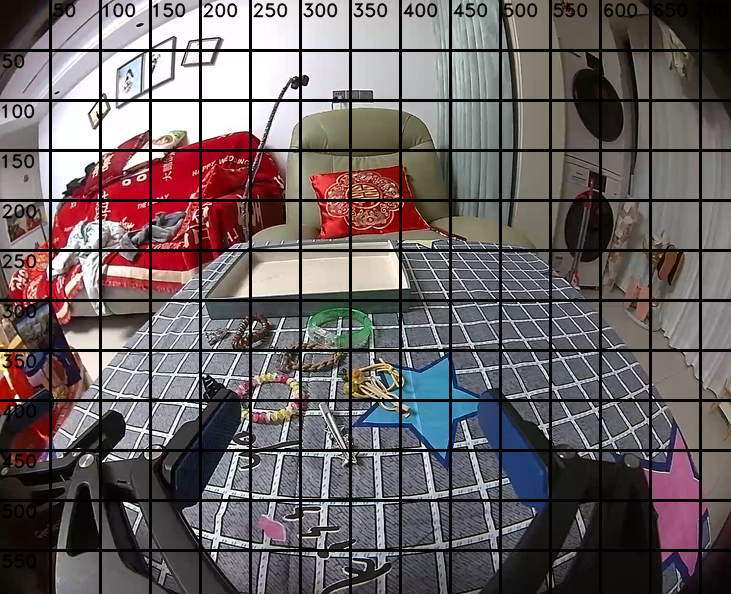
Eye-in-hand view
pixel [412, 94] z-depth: 139.3 cm.
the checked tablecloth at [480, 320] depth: 35.3 cm.
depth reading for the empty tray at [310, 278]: 46.5 cm.
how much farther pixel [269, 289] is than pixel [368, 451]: 23.1 cm.
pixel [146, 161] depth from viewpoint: 127.4 cm.
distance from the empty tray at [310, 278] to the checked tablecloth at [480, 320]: 27.6 cm.
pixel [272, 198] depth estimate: 142.1 cm.
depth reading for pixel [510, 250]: 58.1 cm.
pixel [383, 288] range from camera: 43.3 cm.
